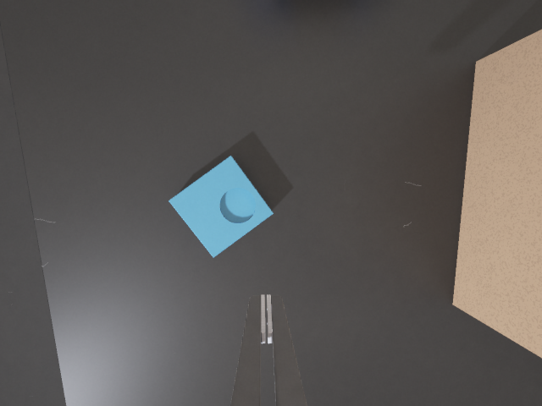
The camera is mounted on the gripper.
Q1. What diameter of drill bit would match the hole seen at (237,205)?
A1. 3.1 centimetres

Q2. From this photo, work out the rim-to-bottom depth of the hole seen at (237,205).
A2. 0.4 centimetres

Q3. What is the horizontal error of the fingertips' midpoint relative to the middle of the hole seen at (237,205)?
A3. 4.0 centimetres

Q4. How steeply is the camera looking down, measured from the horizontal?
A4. 82°

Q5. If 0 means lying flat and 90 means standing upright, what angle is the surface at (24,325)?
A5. 0°

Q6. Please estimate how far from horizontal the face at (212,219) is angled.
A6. 0°

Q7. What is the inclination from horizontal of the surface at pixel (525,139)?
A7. 90°

